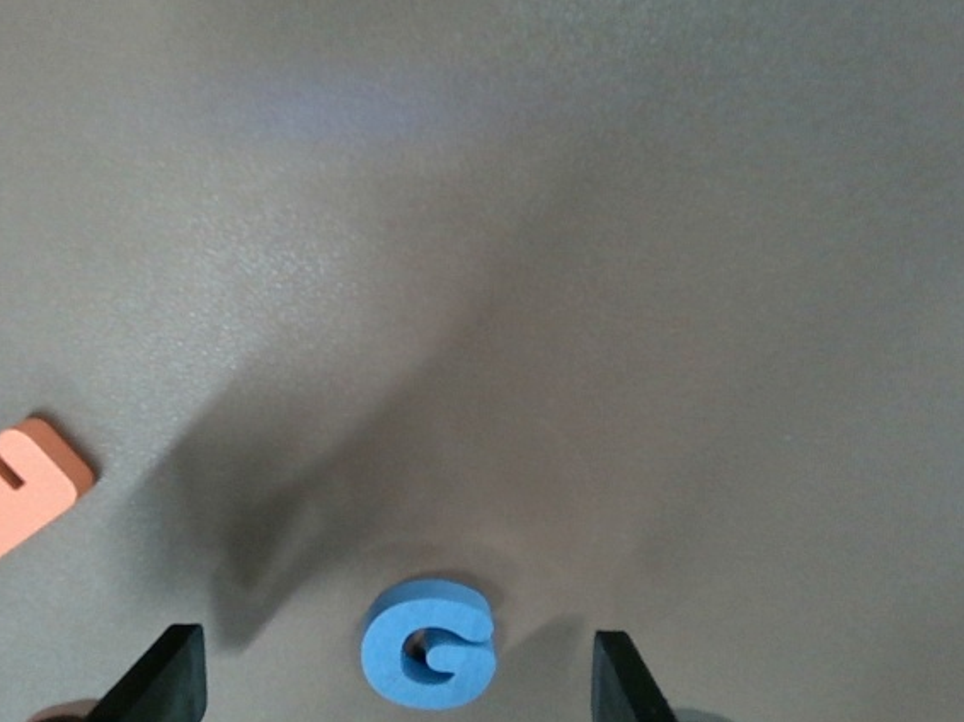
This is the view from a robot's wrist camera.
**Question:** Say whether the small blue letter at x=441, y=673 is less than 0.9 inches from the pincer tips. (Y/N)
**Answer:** Y

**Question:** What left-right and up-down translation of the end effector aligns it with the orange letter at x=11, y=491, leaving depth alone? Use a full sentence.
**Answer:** To aim the arm at the orange letter at x=11, y=491, jog it 3.1 inches left and 1.9 inches up.

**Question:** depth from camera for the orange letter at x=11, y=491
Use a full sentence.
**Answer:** From the lens, the orange letter at x=11, y=491 is about 5.4 inches away.

